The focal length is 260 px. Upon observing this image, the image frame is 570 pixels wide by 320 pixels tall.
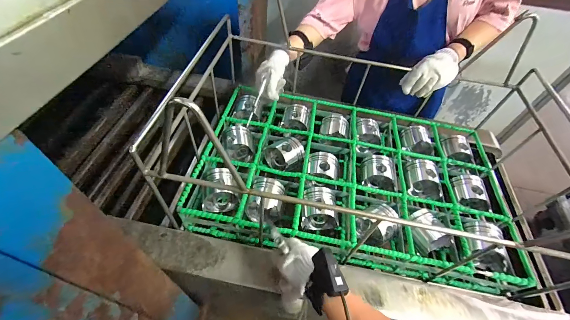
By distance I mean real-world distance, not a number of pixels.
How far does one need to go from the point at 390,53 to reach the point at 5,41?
0.90 metres

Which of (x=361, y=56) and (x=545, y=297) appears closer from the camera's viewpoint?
(x=545, y=297)

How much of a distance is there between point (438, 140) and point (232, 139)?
63.1cm

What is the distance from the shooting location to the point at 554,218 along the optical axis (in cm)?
148.9

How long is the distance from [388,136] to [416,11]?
367mm

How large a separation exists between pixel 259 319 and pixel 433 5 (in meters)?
1.28

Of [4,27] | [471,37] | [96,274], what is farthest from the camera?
[471,37]

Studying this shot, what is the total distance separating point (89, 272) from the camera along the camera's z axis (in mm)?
313

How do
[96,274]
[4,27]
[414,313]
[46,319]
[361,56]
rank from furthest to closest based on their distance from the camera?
[361,56]
[414,313]
[96,274]
[46,319]
[4,27]

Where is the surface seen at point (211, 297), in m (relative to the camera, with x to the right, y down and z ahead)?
(-0.315, 0.591, 1.111)

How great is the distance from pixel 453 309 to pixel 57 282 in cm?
69.5

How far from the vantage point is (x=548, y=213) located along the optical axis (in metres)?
1.50

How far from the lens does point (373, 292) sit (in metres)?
0.56

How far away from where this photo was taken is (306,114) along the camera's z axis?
2.752ft

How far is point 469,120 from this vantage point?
1.53m

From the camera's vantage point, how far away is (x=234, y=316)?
1110 mm

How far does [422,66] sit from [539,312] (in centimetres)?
64.0

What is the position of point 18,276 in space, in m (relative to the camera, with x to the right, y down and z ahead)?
(-0.234, 0.102, 0.227)

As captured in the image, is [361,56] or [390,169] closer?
[390,169]

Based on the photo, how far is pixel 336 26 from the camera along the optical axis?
0.84m

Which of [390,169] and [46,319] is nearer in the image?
[46,319]

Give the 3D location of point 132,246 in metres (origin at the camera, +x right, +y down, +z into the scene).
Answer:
(-0.337, 0.193, 0.574)

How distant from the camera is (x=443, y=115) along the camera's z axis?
1.50 meters
